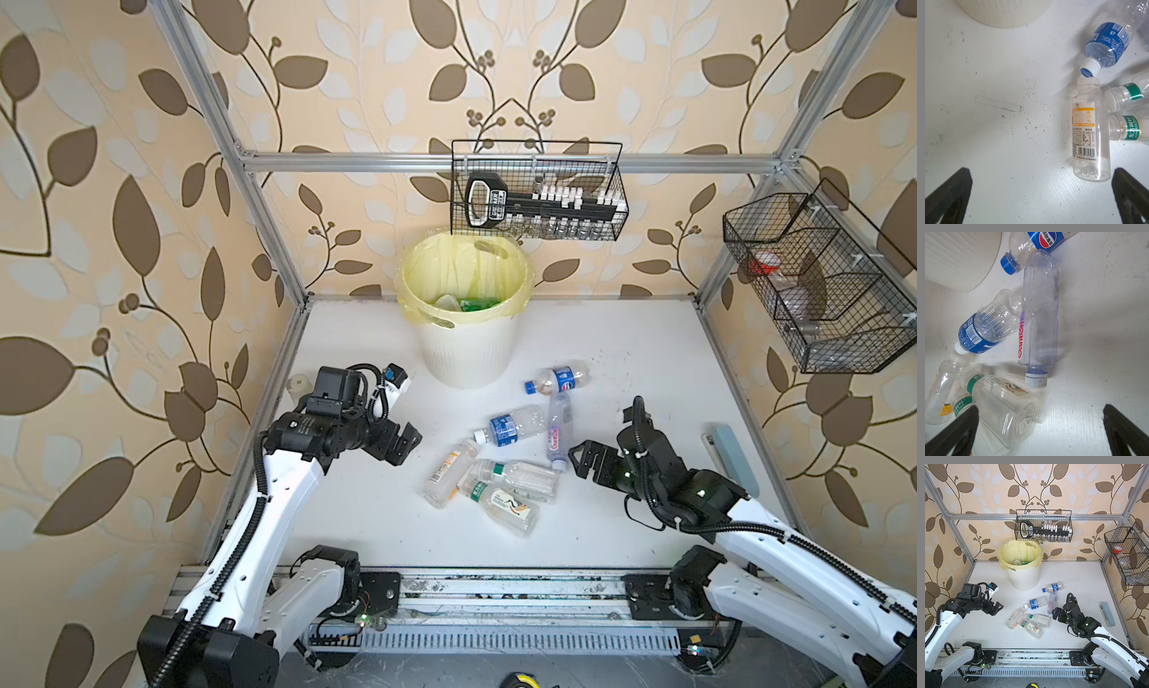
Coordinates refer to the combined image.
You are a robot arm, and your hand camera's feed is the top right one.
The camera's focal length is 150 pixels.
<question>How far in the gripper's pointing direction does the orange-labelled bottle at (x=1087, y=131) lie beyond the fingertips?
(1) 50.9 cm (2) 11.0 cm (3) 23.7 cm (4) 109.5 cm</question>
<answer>2</answer>
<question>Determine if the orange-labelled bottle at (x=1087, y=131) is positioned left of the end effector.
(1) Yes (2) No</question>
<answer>2</answer>
